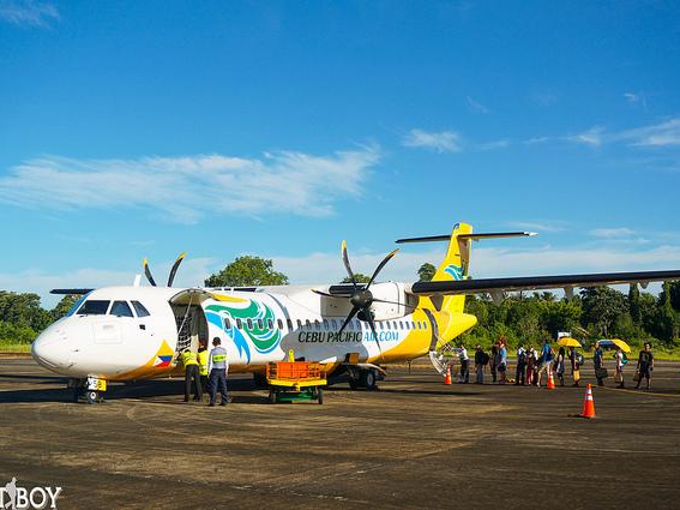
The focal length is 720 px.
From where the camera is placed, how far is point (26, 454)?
9848 mm

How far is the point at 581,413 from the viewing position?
1596 cm

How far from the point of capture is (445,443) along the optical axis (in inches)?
442

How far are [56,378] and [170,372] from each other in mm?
11625

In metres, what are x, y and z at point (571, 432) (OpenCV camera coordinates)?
(4.00, 3.07, 12.56)

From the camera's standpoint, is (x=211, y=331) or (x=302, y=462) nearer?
(x=302, y=462)

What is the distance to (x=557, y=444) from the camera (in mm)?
11098

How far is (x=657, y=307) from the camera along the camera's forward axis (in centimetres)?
8050

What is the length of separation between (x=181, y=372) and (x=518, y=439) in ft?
33.8

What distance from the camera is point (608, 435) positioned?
12268mm

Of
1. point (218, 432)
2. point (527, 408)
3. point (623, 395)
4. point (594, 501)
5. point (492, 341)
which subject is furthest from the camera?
point (492, 341)

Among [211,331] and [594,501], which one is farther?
[211,331]

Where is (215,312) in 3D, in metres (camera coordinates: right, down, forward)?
(-3.41, 1.58, 19.69)

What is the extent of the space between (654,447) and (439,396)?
34.2 feet

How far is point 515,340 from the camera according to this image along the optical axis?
6654cm

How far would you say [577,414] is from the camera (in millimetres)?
15622

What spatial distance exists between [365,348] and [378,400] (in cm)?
568

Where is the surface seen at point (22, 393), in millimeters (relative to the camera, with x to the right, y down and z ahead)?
(-9227, 4007, 20810)

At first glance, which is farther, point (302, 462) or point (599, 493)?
point (302, 462)

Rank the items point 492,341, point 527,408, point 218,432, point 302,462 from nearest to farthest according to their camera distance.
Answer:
point 302,462 → point 218,432 → point 527,408 → point 492,341

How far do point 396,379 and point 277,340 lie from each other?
9.66 metres

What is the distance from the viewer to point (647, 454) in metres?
10.1

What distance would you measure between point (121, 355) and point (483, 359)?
15169mm
